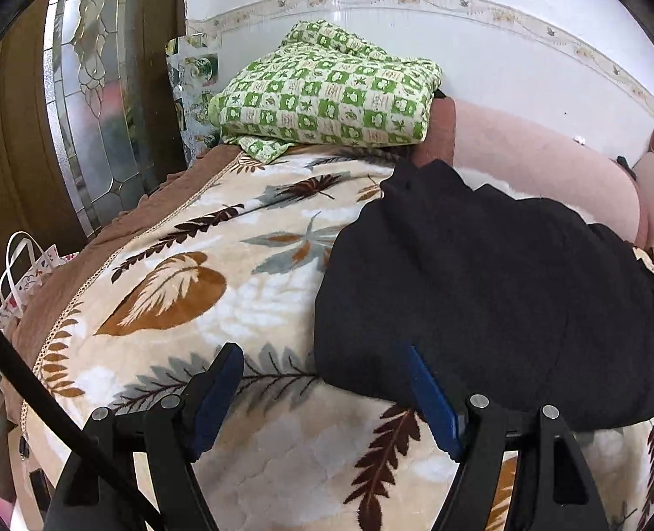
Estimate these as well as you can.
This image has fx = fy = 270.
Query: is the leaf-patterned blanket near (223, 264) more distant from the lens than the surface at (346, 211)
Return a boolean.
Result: False
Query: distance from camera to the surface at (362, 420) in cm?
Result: That's 16.9 centimetres.
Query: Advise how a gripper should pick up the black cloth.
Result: Pinch a raised fold of the black fabric gently and lift it slowly, without catching the cover beneath it.
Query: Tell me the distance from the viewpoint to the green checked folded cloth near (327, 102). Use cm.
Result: Roughly 45.8 centimetres from the viewpoint.
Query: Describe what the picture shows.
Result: A robot gripper faces a couch or bed covered with a leaf-patterned blanket, with a black cloth and a green checked pillow-like item on it, beside a decorative glass panel.
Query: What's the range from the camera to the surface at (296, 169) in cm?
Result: Somewhere near 51.6 centimetres.
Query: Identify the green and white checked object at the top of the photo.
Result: It looks like a pillow or folded cloth with a green and white checked pattern.
